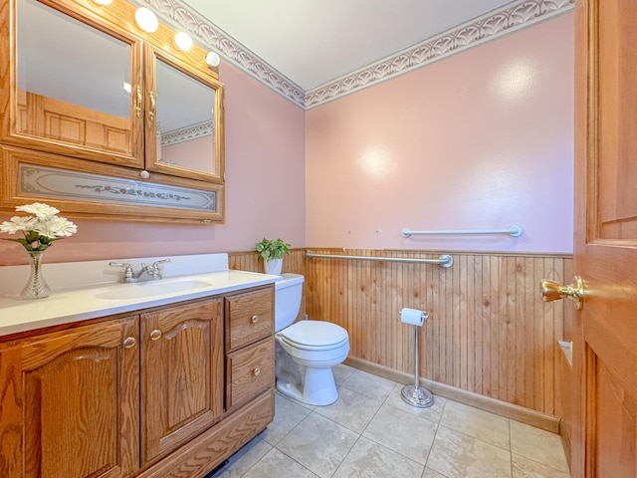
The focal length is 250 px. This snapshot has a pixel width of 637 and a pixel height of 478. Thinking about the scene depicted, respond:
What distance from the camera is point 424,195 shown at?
5.56 ft

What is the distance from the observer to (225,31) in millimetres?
1591

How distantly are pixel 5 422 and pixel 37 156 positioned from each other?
0.89 meters

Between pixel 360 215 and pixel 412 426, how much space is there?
1.35m

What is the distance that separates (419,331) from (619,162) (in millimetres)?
1533

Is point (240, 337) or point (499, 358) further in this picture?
point (499, 358)

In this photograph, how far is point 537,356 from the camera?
1.39 m

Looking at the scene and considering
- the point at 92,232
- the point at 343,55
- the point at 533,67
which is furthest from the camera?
the point at 343,55

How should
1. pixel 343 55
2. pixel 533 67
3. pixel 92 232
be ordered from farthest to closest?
pixel 343 55 → pixel 533 67 → pixel 92 232

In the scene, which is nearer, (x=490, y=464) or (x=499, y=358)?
(x=490, y=464)

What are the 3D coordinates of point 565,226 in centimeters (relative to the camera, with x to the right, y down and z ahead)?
(128, -6, 132)

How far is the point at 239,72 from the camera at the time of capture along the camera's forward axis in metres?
1.72

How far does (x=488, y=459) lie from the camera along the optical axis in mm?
1194

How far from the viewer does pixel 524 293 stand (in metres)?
1.42

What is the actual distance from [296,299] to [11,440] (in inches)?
51.2

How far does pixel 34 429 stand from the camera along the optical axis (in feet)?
2.20

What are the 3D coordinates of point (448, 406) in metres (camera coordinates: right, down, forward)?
(0.79, 1.02, 1.55)

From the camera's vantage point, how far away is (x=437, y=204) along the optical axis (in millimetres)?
1650

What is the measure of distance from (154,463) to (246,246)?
1.15 m

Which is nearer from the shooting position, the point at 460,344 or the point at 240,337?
the point at 240,337

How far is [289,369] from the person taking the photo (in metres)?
1.79

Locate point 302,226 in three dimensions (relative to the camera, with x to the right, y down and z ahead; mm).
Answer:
(-144, -109, 2227)

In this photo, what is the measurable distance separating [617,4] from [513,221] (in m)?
1.23
